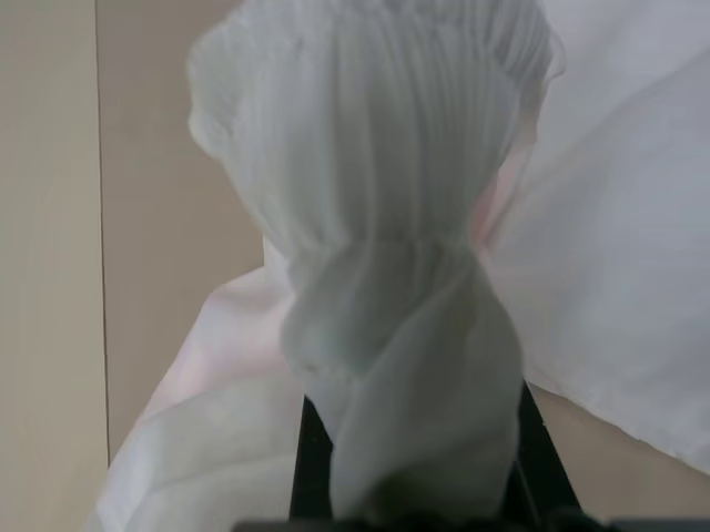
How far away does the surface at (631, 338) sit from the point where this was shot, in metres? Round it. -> Approximately 0.14 metres.
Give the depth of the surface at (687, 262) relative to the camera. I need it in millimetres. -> Approximately 142 millimetres.
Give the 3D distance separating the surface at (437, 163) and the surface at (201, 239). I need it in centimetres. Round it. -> Approximately 17 centimetres.
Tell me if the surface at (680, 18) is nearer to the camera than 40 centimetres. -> Yep.
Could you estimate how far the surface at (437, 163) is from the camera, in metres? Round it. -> Approximately 0.06 metres.
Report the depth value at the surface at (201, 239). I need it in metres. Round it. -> Approximately 0.21 metres.
